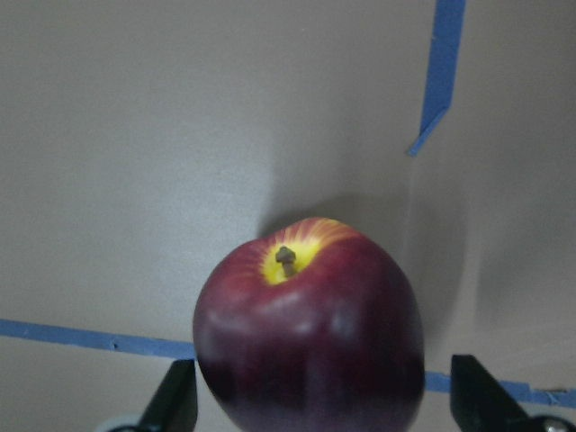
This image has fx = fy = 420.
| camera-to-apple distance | 5 in. |
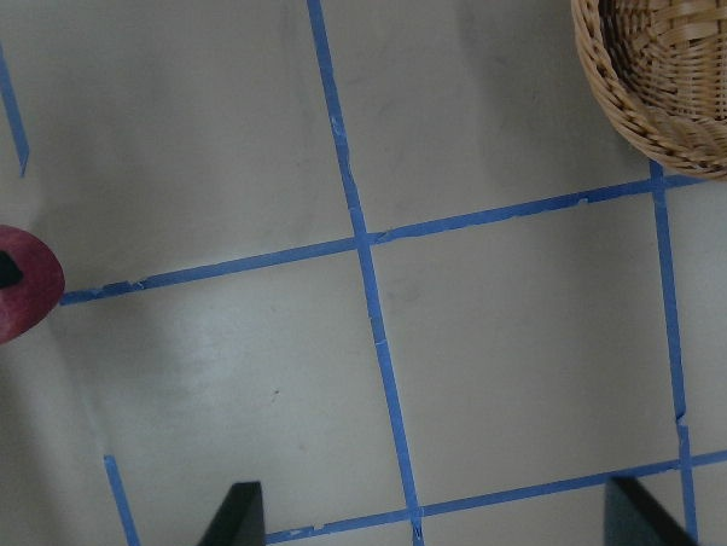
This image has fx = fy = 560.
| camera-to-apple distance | 15 in. |
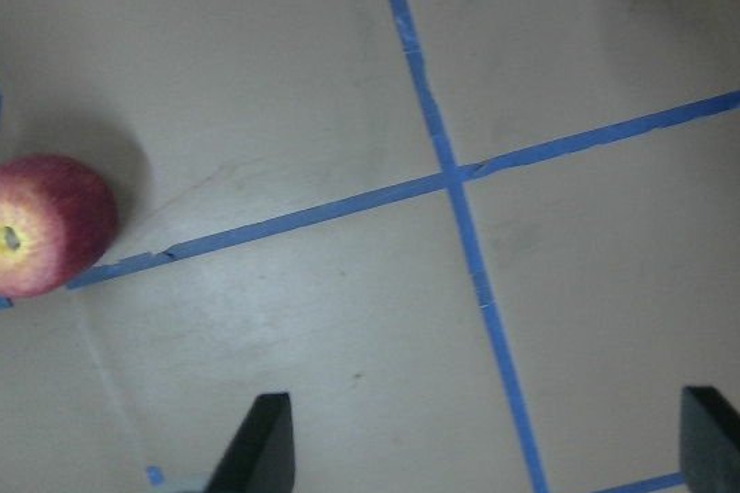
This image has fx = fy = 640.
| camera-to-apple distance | 13 in. |
